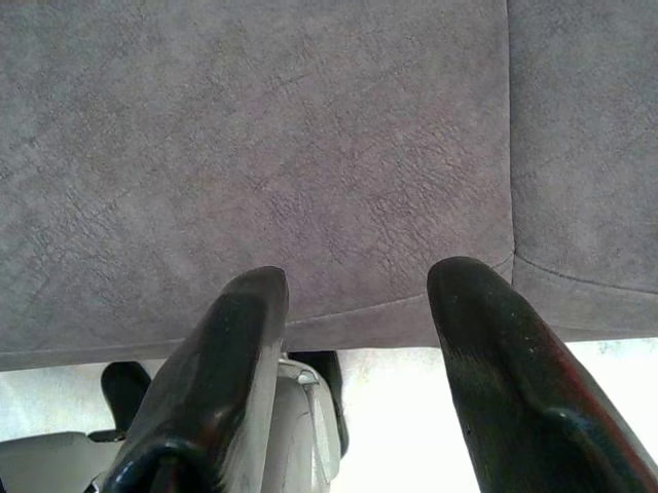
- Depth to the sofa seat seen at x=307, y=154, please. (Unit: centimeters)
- ~21 cm
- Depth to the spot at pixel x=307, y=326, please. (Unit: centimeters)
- ~25 cm
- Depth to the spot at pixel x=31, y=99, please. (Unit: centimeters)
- ~20 cm
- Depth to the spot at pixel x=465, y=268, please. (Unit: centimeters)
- ~9 cm
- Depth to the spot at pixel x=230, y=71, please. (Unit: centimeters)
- ~20 cm
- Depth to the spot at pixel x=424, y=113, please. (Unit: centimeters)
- ~21 cm
